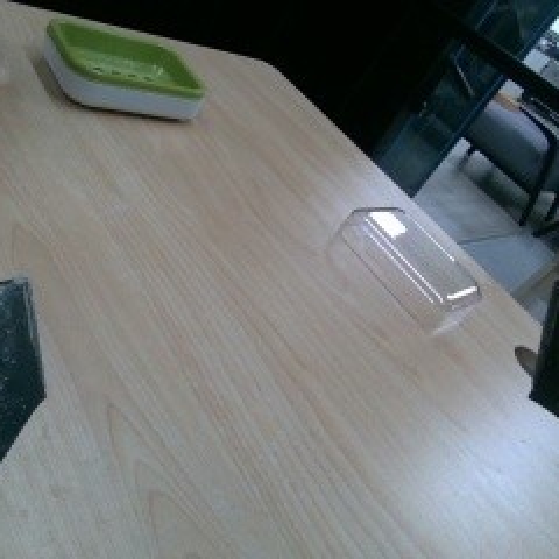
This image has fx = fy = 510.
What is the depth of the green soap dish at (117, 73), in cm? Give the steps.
True size: about 13.7 cm
Opposite edges: (46, 56), (201, 87)
Size in pixels = sqrt((201 - 46)^2 + (87 - 56)^2) = 158 px
Distance from the camera = focal length * true size / size in pixels = 510 * 13.7 / 158 = 44.2 cm
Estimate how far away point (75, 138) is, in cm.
38.9
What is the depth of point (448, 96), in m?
1.47
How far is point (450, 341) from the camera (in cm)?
41.6
